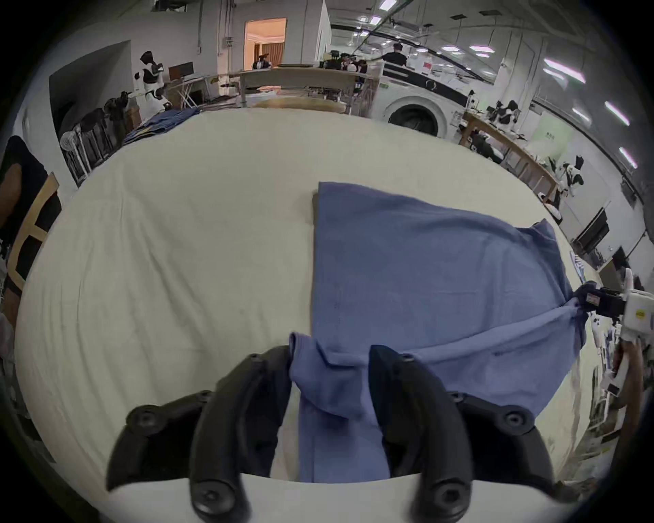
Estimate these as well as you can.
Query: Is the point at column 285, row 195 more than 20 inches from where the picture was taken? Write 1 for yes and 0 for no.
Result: 0
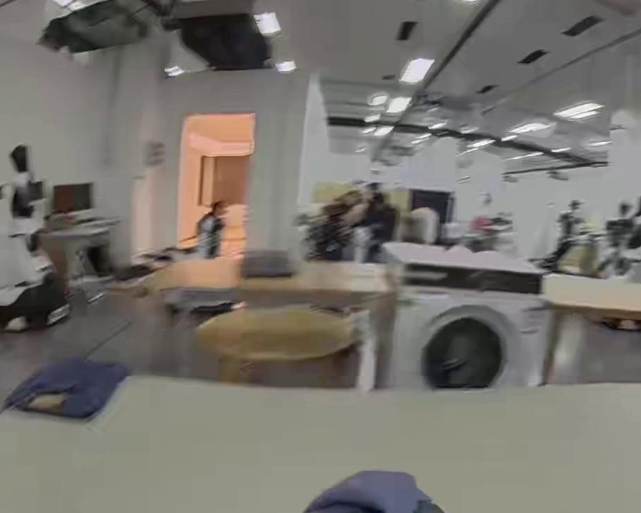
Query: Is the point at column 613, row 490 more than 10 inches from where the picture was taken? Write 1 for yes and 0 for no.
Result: 1
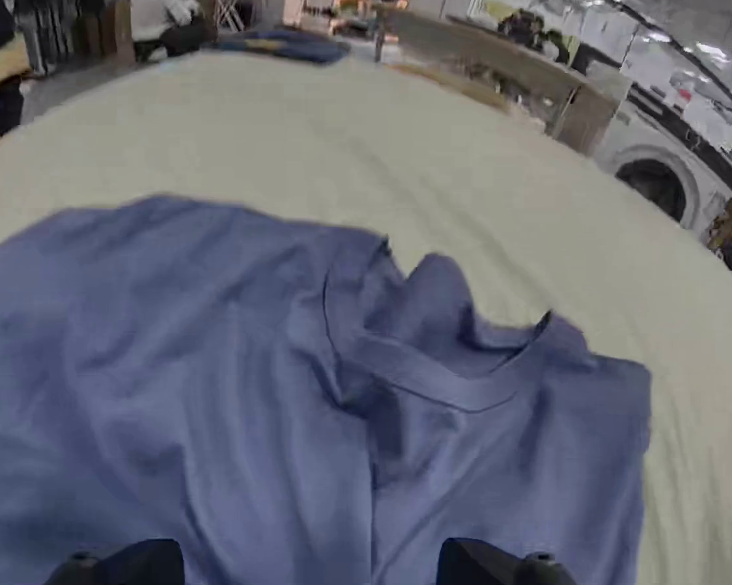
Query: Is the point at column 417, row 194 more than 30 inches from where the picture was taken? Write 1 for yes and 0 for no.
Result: 0
